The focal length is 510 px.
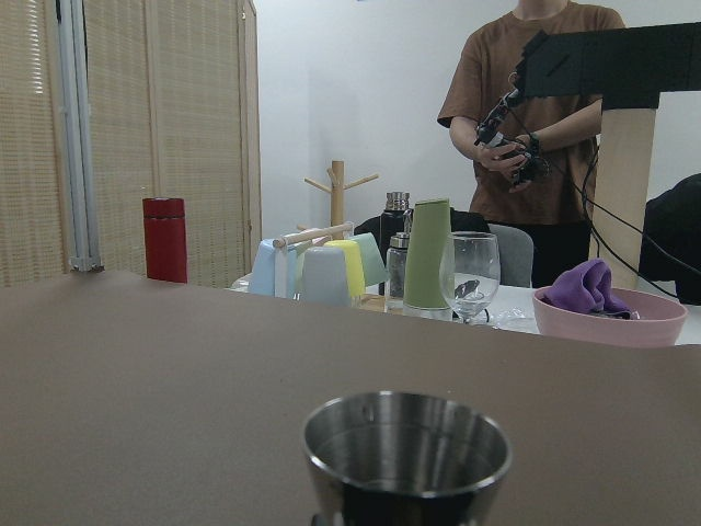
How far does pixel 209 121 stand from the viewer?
5.914 feet

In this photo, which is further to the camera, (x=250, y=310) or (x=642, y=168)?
(x=642, y=168)

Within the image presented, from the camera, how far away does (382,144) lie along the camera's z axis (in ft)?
8.519

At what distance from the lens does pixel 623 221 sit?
1.028 meters

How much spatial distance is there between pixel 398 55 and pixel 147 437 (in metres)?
2.471

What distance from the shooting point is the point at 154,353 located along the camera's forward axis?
1.578ft

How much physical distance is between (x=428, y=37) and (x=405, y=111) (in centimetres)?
35.0

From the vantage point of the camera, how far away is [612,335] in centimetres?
63.6

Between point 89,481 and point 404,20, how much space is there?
256.7 cm

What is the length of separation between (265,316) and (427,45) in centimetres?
219.8

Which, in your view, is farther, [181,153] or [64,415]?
[181,153]

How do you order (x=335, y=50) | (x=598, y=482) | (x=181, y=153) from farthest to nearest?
(x=335, y=50), (x=181, y=153), (x=598, y=482)

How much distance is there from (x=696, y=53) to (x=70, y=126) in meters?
1.085

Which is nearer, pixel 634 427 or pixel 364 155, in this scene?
pixel 634 427

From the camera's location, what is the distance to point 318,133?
8.877 feet

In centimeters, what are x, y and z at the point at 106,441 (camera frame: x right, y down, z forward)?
(-15.8, 11.3, 32.9)

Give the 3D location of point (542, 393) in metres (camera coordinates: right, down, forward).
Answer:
(0.152, 0.102, 0.404)

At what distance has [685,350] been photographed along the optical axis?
0.484 metres

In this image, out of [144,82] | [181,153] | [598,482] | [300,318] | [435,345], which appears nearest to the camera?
[598,482]

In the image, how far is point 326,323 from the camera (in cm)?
57.3

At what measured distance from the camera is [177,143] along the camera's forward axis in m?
1.694

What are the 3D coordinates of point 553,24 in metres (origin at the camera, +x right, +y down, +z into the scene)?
(0.596, -0.710, 1.496)

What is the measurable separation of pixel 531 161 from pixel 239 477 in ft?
4.010
